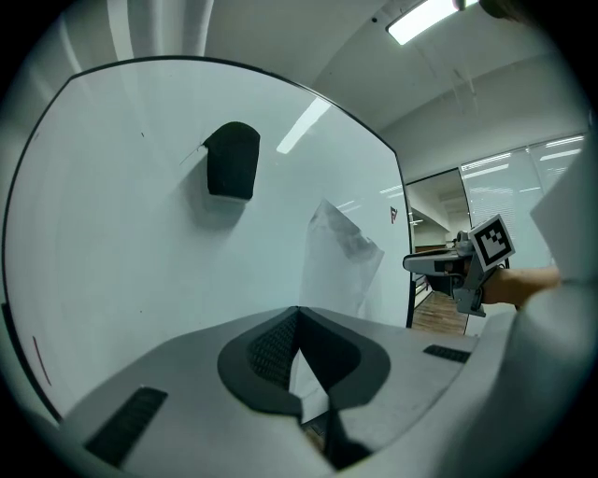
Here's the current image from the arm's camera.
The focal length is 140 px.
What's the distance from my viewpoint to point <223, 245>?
Approximately 170 mm
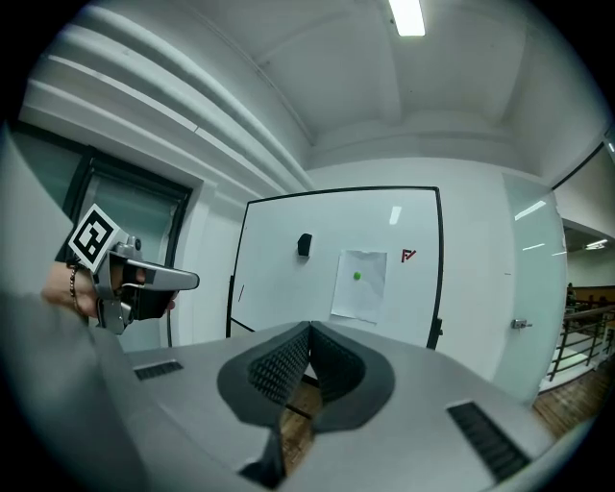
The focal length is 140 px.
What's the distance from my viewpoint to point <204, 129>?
Approximately 600 mm
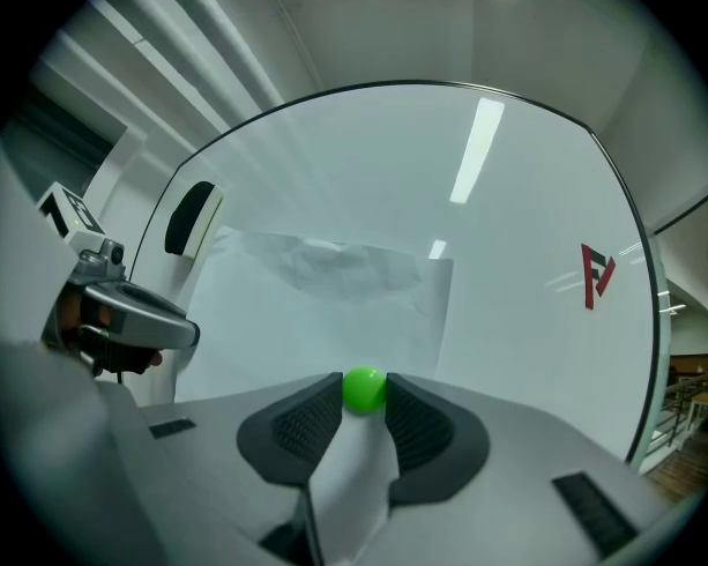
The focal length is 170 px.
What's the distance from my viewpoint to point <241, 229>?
Approximately 179 mm
